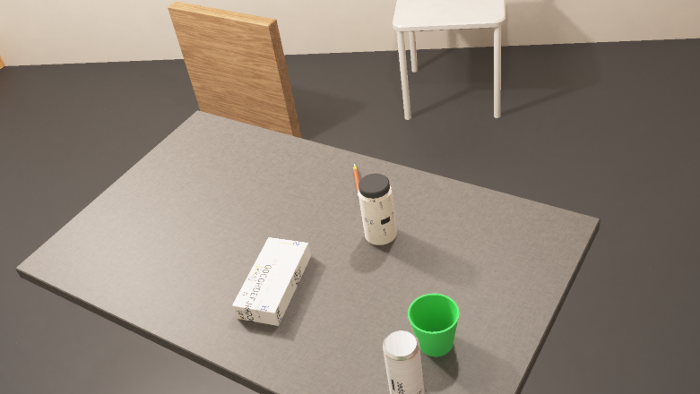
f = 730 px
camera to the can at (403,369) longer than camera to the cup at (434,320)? no
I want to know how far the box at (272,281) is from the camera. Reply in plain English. In camera coordinates, the box at (272,281) has a depth of 4.3 ft.
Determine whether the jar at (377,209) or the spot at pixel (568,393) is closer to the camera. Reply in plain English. Between the jar at (377,209) and the spot at pixel (568,393), the one that comes first in depth is the jar at (377,209).
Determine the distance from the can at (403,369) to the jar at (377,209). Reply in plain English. The segment joining the can at (403,369) and the jar at (377,209) has a length of 1.2 ft.
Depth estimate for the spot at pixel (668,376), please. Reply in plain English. From where the picture was taken, the spot at pixel (668,376) is about 6.9 ft away.
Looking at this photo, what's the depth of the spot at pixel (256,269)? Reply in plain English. The spot at pixel (256,269) has a depth from the camera of 4.4 ft.
